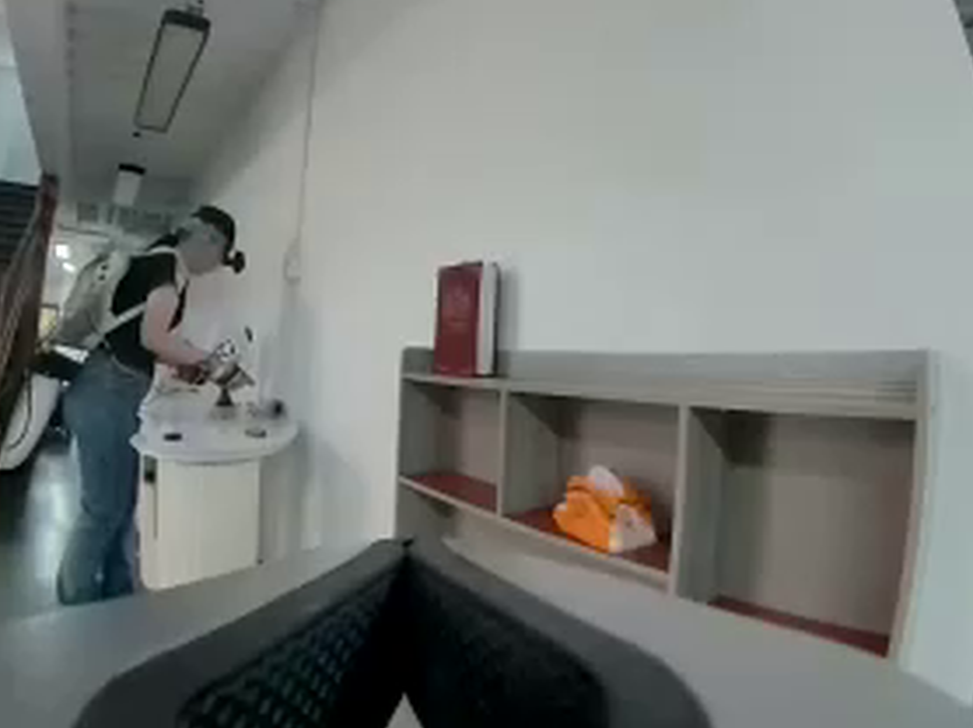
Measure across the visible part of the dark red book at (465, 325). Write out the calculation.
Physical size ~ 22.0 cm
Edge pixels: (465, 264), (465, 376)
Size in the image = 376 - 264 = 112 px
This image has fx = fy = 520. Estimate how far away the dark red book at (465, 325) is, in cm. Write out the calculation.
Depth = focal length * physical size / size in the image = 520 * 22.0 / 112 = 102.1 cm
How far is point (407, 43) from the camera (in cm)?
149.6
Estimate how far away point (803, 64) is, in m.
0.580
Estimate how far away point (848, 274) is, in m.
0.527
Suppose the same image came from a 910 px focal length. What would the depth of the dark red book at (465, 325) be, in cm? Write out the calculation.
Depth = focal length * physical size / size in the image = 910 * 22.0 / 112 = 178.8 cm
